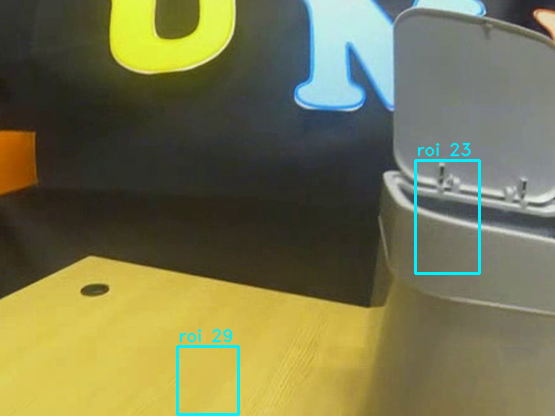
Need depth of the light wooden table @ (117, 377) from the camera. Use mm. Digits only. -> 407
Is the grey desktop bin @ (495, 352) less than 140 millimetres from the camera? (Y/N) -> N
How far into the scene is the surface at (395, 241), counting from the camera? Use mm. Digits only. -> 230
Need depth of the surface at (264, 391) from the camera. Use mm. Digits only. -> 409
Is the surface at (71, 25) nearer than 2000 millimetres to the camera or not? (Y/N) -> Y
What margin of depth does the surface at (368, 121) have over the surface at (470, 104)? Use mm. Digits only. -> 286
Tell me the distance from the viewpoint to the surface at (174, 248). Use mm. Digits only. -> 752
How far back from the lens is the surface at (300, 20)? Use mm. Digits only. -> 619
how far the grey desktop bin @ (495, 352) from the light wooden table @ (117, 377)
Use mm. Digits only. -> 406
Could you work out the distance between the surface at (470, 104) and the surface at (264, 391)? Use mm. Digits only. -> 408
